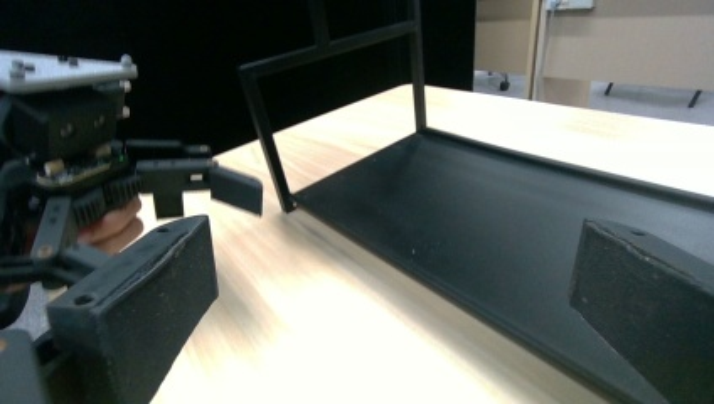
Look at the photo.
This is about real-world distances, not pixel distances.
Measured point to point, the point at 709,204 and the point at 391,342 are 26.0 cm apart.
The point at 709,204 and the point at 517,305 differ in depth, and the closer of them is the point at 517,305.
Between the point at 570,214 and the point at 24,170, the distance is 36.0 cm.
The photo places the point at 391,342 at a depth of 22.9 cm.
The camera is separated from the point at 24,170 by 19.3 cm.
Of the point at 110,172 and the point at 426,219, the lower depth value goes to the point at 110,172.
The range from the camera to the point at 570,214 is 28.9 cm.
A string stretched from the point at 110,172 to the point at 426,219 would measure 23.0 cm.
